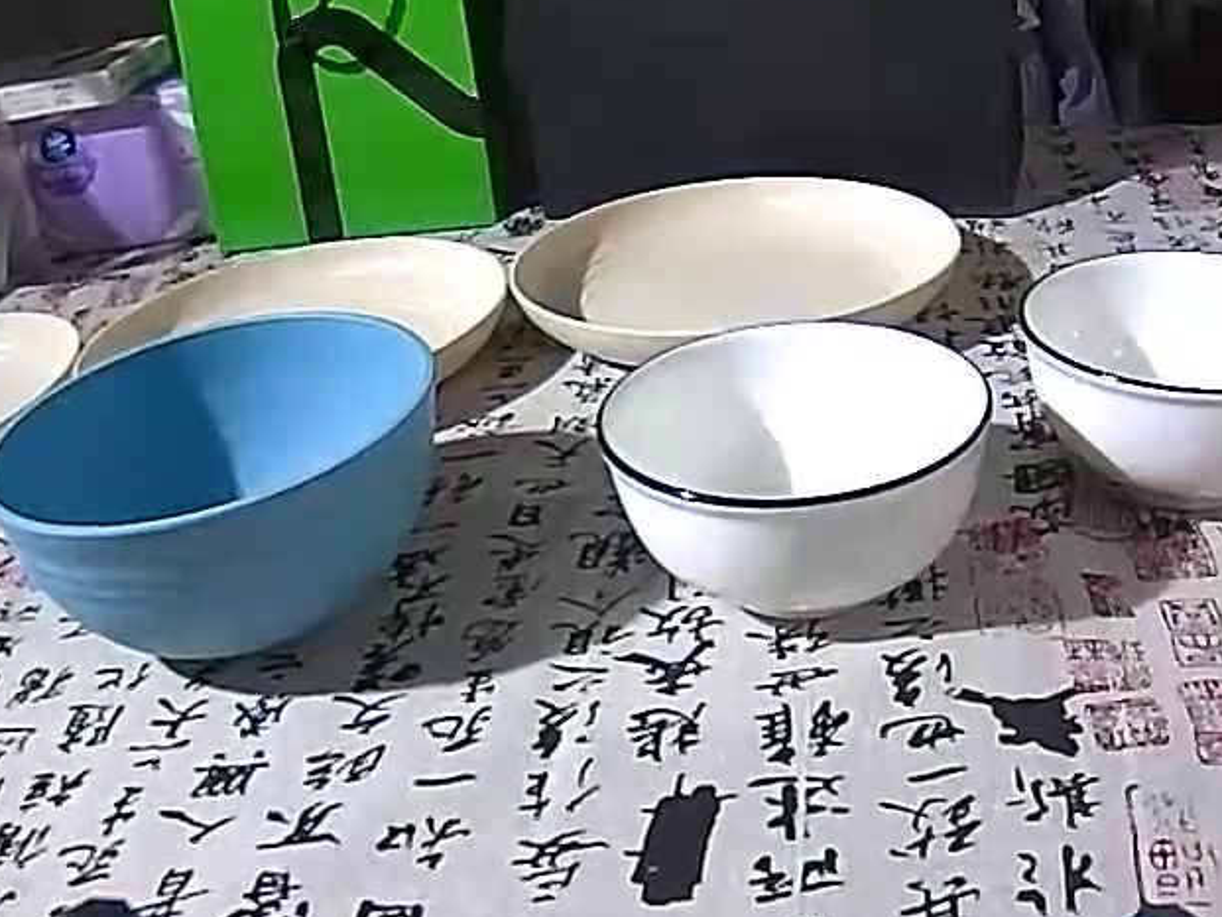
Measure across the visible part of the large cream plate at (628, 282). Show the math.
True span ≈ 20.4 cm
Edge pixels: (516, 298), (957, 226)
Span in the image = √((957 − 516)² + (298 − 226)²) = 447 px
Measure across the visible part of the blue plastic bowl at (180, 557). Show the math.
True span ≈ 13.2 cm
Edge pixels: (12, 548), (432, 436)
Span in the image = √((432 − 12)² + (548 − 436)²) = 435 px
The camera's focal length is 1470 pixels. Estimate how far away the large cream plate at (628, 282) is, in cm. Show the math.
Distance = focal length × true span / span in the image = 1470 × 20.4 / 447 = 67.1 cm
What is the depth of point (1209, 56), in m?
2.019
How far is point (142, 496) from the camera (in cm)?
51.1
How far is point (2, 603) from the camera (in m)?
0.514
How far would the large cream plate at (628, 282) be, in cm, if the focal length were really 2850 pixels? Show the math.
Distance = focal length × true span / span in the image = 2850 × 20.4 / 447 = 130.1 cm
